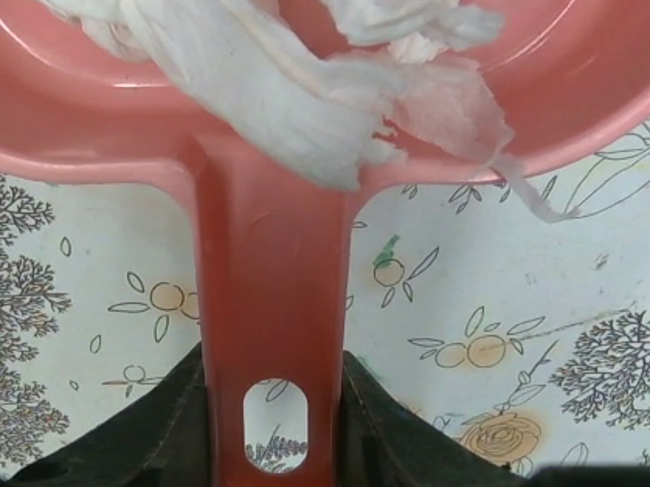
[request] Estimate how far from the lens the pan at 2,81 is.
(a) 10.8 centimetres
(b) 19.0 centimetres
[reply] a
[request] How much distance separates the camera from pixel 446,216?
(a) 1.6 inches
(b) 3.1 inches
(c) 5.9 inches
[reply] c
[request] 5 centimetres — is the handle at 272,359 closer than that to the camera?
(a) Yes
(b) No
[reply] b
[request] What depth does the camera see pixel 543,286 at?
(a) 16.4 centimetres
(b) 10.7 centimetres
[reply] a
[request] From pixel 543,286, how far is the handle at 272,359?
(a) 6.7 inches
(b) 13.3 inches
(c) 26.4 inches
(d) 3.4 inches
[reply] d
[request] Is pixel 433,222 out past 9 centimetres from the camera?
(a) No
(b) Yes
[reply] b
